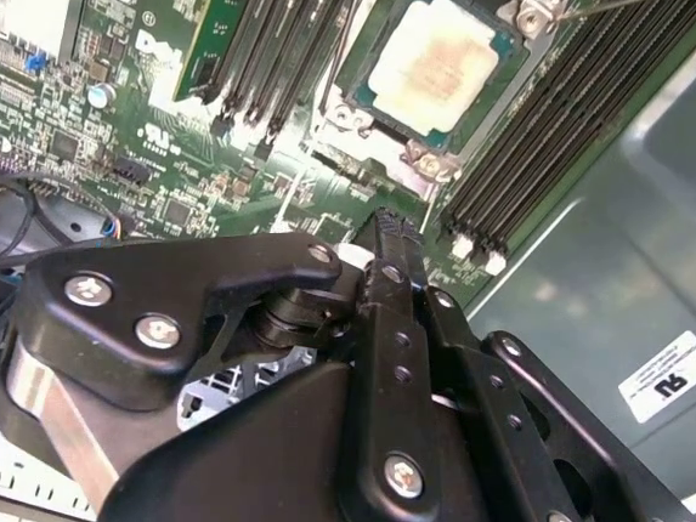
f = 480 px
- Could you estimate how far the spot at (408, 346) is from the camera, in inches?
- That's 3.6 in.
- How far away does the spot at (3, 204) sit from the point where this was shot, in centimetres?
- Close to 24.0 cm.
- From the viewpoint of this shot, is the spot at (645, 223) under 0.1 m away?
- No.
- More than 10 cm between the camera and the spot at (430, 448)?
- No.
